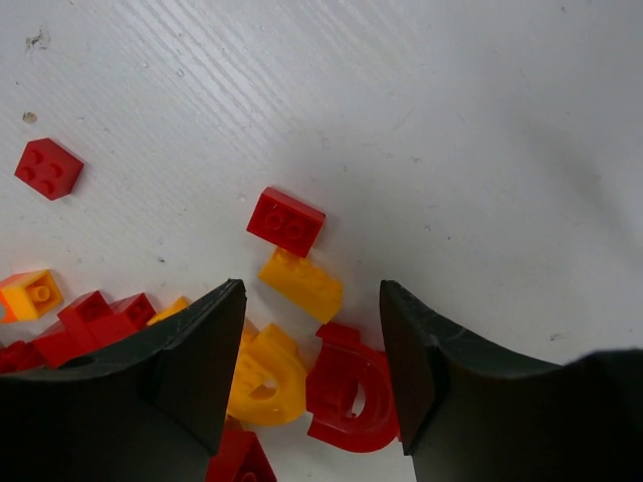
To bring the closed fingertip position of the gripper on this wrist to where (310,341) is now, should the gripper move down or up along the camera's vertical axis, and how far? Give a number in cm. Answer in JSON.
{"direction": "down", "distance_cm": 2.5}

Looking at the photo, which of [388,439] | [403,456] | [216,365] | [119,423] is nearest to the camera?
[119,423]

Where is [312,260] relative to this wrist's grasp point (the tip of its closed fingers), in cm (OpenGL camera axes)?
(0.1, 1.1, -0.6)

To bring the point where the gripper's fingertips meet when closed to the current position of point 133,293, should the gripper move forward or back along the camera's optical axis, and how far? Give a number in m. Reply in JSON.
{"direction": "forward", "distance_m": 0.021}

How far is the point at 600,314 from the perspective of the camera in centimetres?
15.4

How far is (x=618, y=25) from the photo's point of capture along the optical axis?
0.116 metres

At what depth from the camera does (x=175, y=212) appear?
0.153 m

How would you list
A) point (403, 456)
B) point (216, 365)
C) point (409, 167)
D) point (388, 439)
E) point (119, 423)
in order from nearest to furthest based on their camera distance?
1. point (119, 423)
2. point (216, 365)
3. point (409, 167)
4. point (388, 439)
5. point (403, 456)

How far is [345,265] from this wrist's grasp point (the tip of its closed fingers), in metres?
0.018

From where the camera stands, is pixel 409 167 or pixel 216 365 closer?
pixel 216 365

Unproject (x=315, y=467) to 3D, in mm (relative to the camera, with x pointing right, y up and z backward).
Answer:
(-4, -115, -203)

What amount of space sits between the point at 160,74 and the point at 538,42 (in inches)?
4.84

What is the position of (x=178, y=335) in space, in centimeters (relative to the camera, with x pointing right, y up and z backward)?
(-3.4, -2.1, -9.2)

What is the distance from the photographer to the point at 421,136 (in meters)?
0.134

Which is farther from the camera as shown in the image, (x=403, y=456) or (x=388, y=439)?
(x=403, y=456)

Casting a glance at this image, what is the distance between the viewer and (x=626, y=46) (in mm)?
118

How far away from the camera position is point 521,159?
0.134 m

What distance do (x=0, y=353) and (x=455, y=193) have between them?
200mm

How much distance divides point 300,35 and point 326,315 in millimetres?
100

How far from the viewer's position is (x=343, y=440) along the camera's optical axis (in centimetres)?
16.6

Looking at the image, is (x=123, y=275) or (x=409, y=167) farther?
(x=123, y=275)

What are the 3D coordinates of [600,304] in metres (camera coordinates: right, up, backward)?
(0.108, -0.023, -0.152)

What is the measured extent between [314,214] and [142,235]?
7.3cm

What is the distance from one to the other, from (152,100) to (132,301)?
0.081 metres

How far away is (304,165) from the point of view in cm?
14.1

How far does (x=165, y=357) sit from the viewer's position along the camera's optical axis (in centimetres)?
8.0

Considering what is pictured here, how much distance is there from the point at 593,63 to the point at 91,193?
7.15 inches
